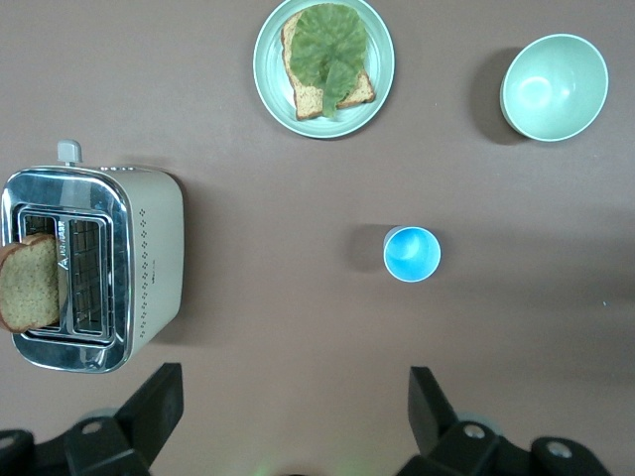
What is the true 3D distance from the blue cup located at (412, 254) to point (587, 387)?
0.382 meters

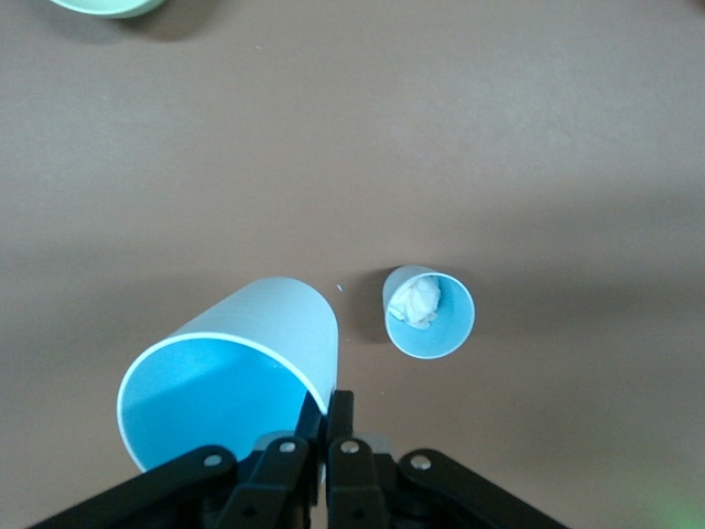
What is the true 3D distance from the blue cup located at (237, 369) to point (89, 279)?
0.269 meters

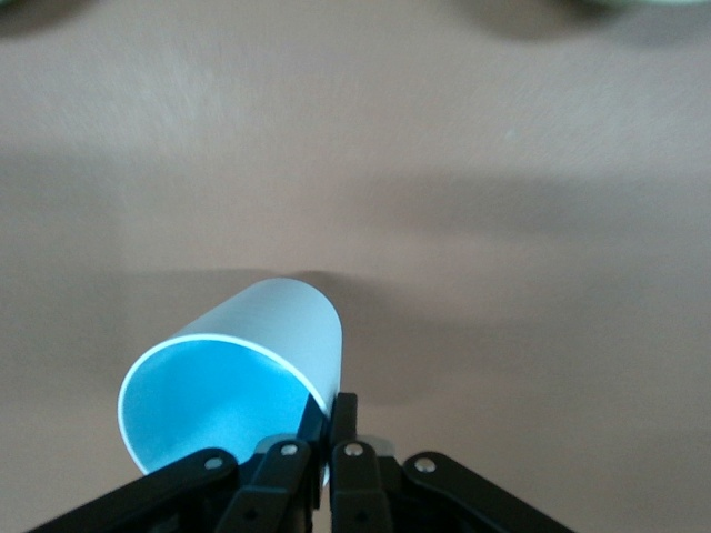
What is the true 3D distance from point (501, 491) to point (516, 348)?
0.164 meters

